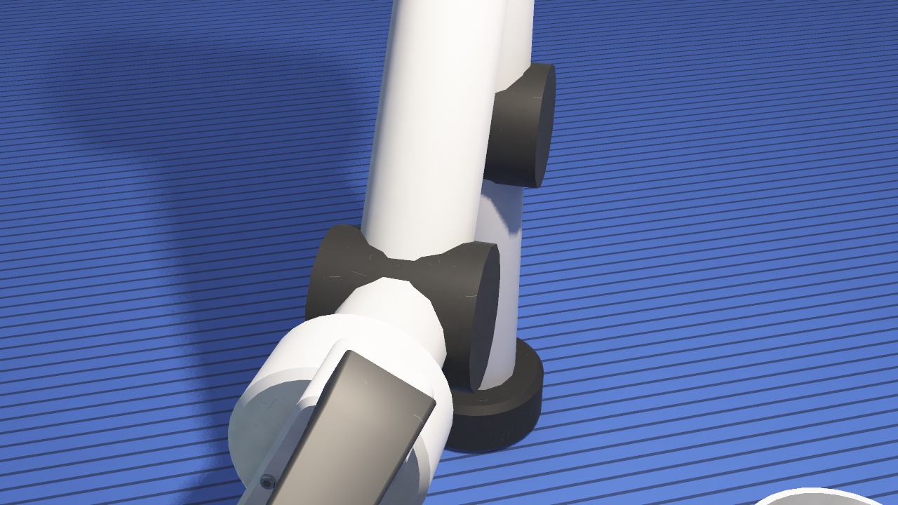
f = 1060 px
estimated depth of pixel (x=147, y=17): 1228 millimetres
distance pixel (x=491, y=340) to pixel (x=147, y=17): 889 millimetres
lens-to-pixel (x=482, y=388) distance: 624 millimetres
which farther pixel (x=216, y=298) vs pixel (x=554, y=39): pixel (x=554, y=39)
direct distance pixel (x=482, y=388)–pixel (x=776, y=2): 849 millimetres
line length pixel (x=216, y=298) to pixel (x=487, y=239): 272 millimetres
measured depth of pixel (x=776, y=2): 1282 millimetres
